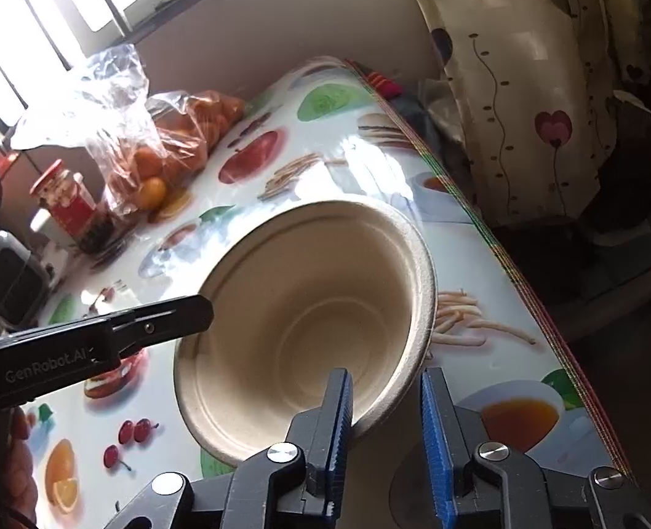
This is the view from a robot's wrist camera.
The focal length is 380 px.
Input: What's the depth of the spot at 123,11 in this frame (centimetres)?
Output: 50.0 centimetres
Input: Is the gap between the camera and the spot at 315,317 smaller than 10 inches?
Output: yes
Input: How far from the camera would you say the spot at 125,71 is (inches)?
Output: 17.2 inches
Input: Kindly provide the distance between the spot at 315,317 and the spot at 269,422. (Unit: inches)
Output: 2.3 inches
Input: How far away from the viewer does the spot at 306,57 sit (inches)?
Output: 22.5 inches
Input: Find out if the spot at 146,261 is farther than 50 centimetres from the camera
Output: no
